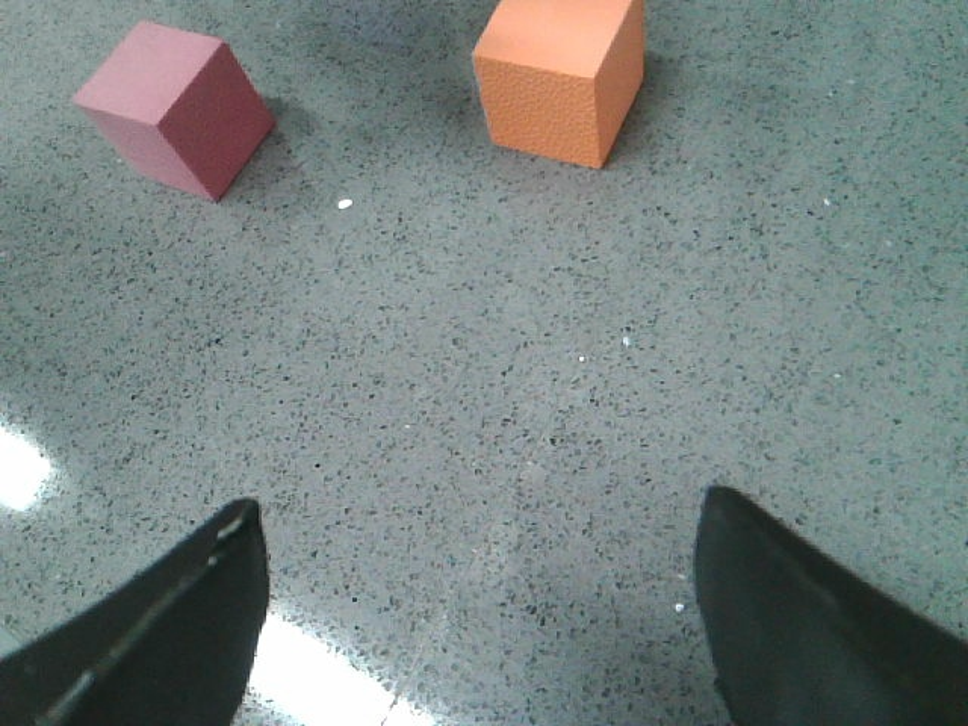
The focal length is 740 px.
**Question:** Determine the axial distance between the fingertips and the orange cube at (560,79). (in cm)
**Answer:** 25.0 centimetres.

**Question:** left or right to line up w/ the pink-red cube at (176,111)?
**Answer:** Left.

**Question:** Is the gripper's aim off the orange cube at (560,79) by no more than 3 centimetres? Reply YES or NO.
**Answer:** NO.

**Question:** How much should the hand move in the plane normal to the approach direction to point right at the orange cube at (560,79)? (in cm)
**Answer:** Right 3.1 centimetres, then up 6.5 centimetres.

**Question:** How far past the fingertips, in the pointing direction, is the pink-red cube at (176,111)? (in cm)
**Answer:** 28.1 centimetres.

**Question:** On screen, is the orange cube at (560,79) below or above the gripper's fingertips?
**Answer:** Above.

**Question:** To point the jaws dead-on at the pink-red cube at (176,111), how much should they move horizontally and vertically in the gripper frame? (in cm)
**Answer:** Left 15.2 centimetres, then up 5.0 centimetres.

